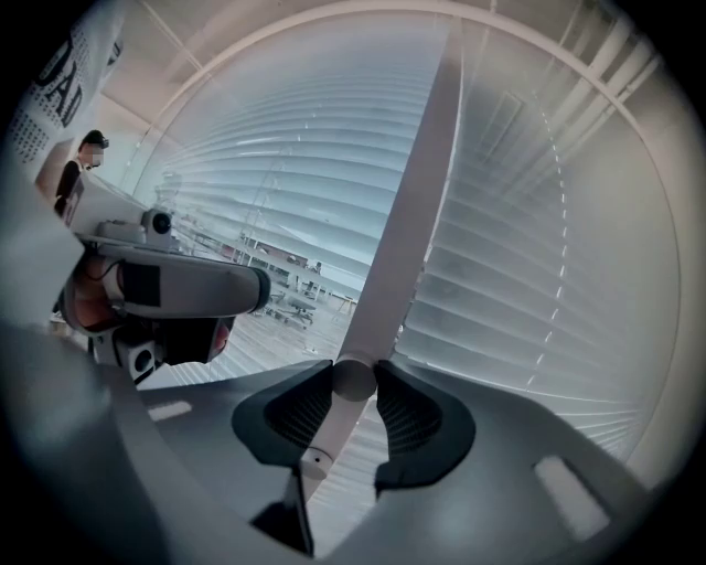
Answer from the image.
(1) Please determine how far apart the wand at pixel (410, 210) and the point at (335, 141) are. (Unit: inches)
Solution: Around 6.7 inches, point to point.
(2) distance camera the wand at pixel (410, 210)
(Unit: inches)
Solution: Estimated at 4.2 inches.
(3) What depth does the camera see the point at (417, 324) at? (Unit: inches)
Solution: I'd say 5.2 inches.
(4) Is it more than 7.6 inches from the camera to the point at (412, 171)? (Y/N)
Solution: N
